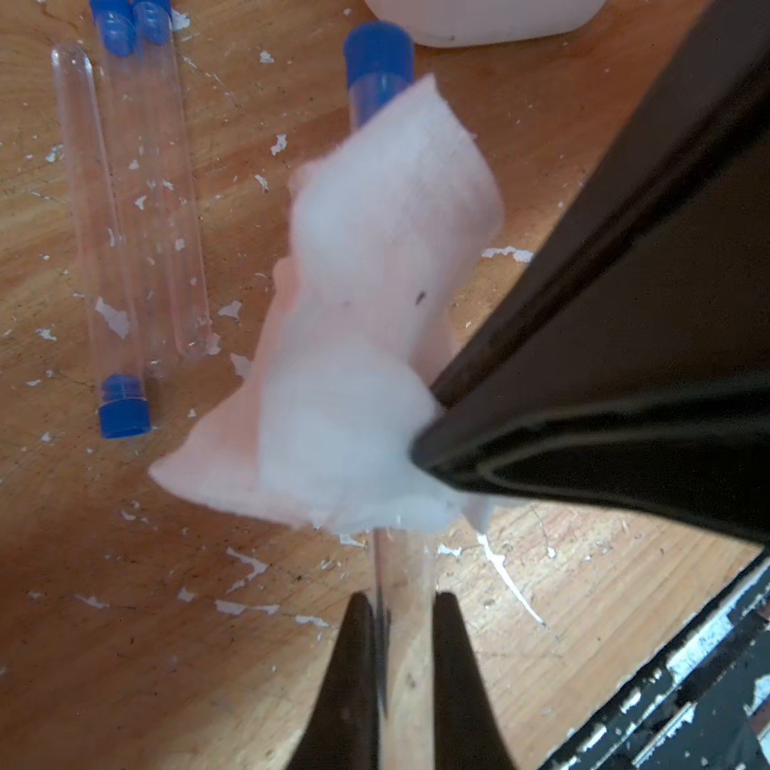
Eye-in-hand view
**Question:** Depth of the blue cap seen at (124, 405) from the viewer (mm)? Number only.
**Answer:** 159

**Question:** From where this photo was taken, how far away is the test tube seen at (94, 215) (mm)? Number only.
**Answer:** 181

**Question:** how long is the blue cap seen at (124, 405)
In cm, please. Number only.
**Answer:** 2.3

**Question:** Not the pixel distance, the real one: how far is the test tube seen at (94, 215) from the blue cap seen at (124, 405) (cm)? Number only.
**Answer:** 8.1

